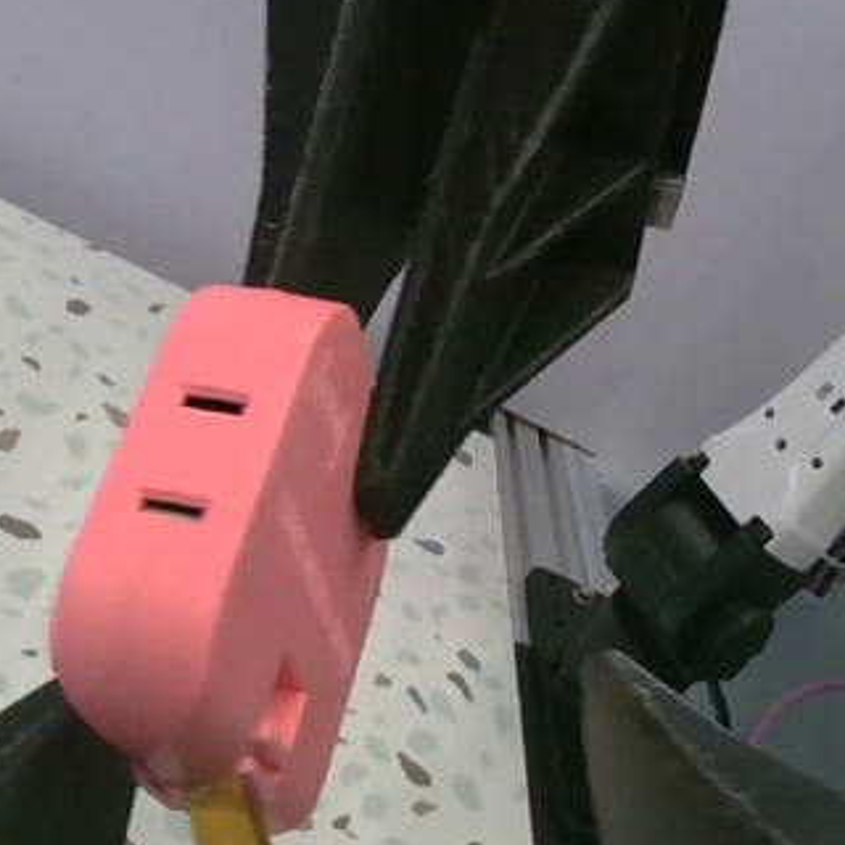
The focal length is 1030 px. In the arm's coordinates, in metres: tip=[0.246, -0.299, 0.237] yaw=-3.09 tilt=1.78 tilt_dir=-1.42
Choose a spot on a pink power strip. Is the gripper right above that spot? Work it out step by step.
Pink power strip: at (223, 576)
Spot straight below the gripper: (361, 669)
Gap right in the picture ≈ -0.030 m
Gap up in the picture ≈ -0.031 m (measured parallel to the ground, though from here the point appears above the landing spot)
Picture right, in the arm's axes = (cos(yaw), sin(yaw)) = (cos(-3.09), sin(-3.09)) = (-0.999, -0.052)
Picture up, in the arm's axes = (-sin(yaw), cos(yaw)) = (0.052, -0.999)
Move = gap right * picture right + gap up * picture up = -0.030 * (-0.999, -0.052) + (-0.031) * (0.052, -0.999) = (0.028, 0.033) m
Target = tip + move = (0.246, -0.299) + (0.028, 0.033) = (0.274, -0.266) m
Distance to move = sqrt(0.028^2 + 0.033^2) = 0.043 m
Lined up (within 0.02 m)? 0.043 >= 0.02, so no
